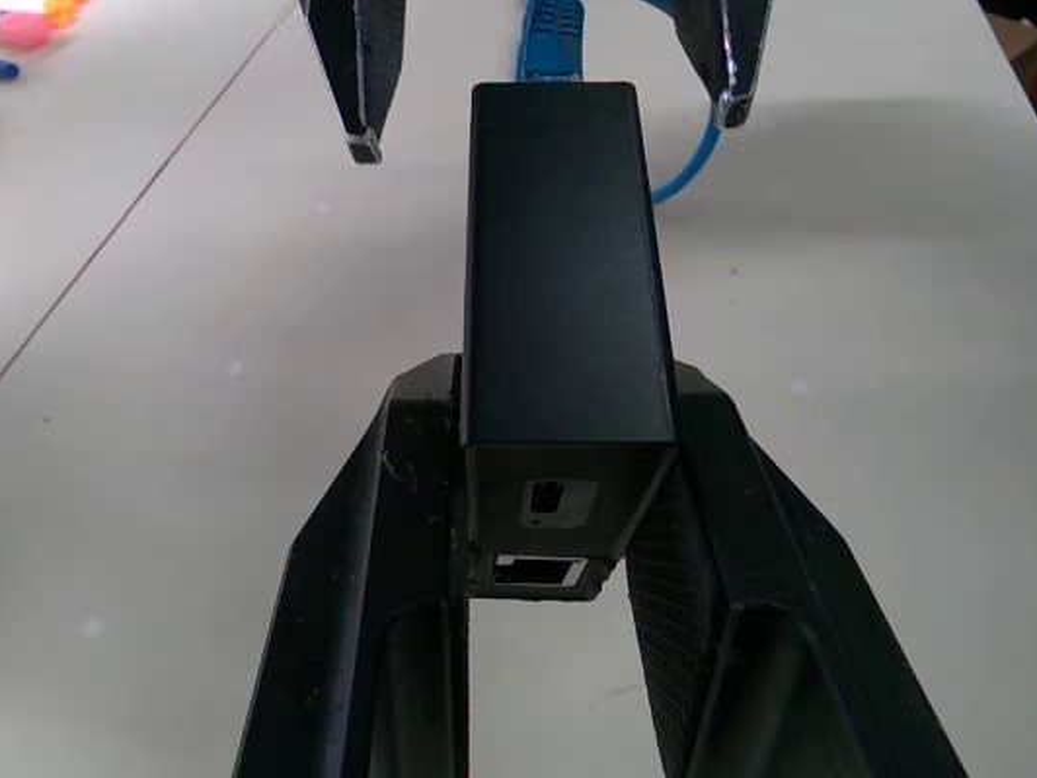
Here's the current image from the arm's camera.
Query: Any idea how wide the small matte black rectangular box seen at (570, 389) is?
Result: 1.9 cm
Query: Please, the length of the small matte black rectangular box seen at (570, 389)?
Result: 6.1 cm
Query: What's the z-distance of the small matte black rectangular box seen at (570, 389) from the camera?
Result: 6.7 cm
